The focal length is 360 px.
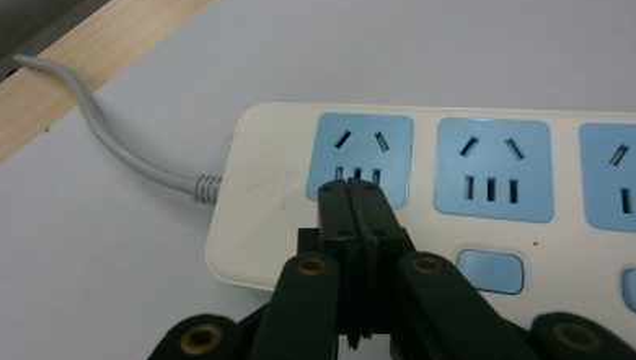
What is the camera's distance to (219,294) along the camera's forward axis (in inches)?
5.81

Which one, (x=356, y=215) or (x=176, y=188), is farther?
(x=176, y=188)

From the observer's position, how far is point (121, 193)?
6.98 inches

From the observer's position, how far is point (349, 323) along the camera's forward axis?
7.9 centimetres

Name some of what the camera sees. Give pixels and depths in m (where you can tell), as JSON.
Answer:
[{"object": "cable", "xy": [108, 139]}, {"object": "power strip", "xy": [274, 191], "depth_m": 0.126}]

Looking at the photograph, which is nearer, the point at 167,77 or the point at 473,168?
the point at 473,168

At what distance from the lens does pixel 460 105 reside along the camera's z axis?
0.156 m

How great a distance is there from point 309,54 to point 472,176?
110mm

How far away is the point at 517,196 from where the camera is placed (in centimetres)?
10.8

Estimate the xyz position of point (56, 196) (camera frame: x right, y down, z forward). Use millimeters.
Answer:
(-138, 9, 185)

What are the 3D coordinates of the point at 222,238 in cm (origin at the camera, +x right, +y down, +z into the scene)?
(-3.3, 2.1, 12.4)

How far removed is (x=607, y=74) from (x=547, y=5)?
0.144 feet

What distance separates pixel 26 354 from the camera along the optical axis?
15.6cm

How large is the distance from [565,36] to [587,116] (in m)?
0.068

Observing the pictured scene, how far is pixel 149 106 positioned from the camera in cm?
19.4

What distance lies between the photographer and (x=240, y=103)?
181mm

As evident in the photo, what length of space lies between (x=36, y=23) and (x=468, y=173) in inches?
76.76

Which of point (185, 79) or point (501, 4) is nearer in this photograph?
point (501, 4)
